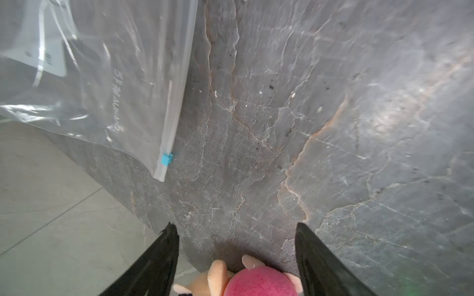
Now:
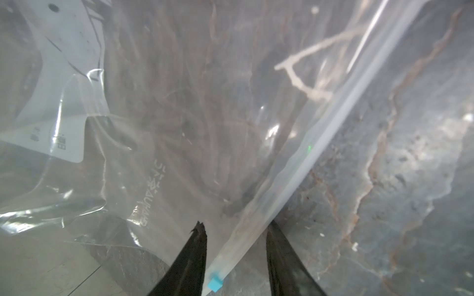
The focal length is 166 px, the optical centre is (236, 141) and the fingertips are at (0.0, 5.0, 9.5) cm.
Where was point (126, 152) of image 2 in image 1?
[94, 65]
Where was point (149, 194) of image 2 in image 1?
[116, 100]
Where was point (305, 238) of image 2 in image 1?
[194, 98]
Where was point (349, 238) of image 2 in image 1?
[211, 88]
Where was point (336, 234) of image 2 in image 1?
[206, 88]
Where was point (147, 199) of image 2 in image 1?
[115, 104]
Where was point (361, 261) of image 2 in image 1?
[220, 103]
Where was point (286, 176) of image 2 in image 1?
[180, 55]
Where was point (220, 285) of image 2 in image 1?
[167, 158]
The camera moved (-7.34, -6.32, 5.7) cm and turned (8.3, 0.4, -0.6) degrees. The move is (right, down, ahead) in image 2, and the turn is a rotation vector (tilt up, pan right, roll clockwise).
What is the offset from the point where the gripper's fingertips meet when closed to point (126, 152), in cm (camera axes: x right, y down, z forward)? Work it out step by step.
In image 1: (94, 65)
Lens distortion: small, but non-square pixels can throw off triangulation
Estimated depth ≈ 12.9 cm
Right of the camera = (x - centre x) · depth / focal length = (126 - 236) · 12.9 / 166 = -8.5 cm
Down from the camera = (y - centre y) · depth / focal length = (152 - 141) · 12.9 / 166 = 0.9 cm
From the fingertips = (right, down, depth) - fingertips = (-8.5, 0.9, 12.9) - (0.0, 5.0, 9.5) = (-8.5, -4.1, 3.4) cm
If I closed now, would that point be between the fingertips? no
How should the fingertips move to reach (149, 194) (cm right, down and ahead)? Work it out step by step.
In image 1: (116, 100)
Lens distortion: small
With the camera's turn undone = (116, 100) rotated by (-8.3, -0.4, 0.6) degrees = (118, 123)
Parallax in y = 123 - 194 = -71 px
Pixels from centre = 123 - 141 = -18 px
Depth = (focal length · move down - pixels from centre · move ahead) / parallax = (166 · (-6.32) - (-18) · 5.7) / (-71) = (-1049.12 - (-102.6)) / (-71) = -946.52 / (-71) = 13.3 cm
Right of the camera ≈ -7.0 cm
Down from the camera ≈ 4.0 cm
From the fingertips = (right, down, depth) - fingertips = (-7.0, 4.0, 13.3) - (0.0, 5.0, 9.5) = (-7.0, -1.0, 3.8) cm
If I closed now, would that point be between the fingertips? no
